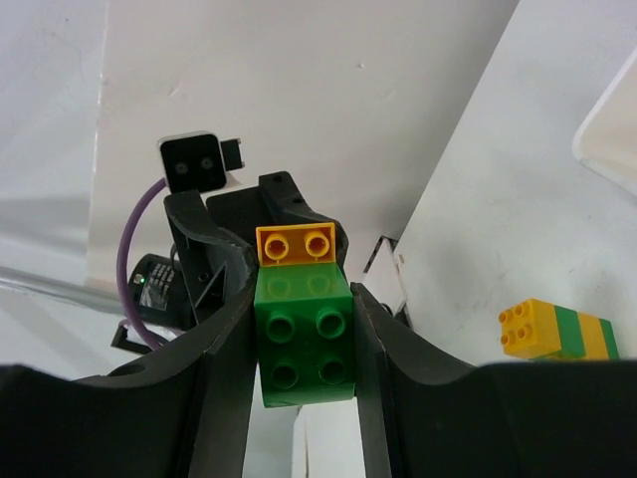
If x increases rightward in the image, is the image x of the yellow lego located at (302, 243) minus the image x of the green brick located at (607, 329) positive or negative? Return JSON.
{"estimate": "negative"}
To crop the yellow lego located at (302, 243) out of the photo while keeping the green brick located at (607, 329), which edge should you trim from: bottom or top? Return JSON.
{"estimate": "top"}
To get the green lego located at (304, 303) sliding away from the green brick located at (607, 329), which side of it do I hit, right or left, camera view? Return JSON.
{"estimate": "right"}
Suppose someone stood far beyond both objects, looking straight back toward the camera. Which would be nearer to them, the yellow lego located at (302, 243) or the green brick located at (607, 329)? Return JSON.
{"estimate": "the green brick"}
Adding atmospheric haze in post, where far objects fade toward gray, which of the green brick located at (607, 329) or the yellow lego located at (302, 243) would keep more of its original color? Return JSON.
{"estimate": "the yellow lego"}
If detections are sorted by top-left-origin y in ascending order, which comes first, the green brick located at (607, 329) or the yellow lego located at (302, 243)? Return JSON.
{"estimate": "the yellow lego"}
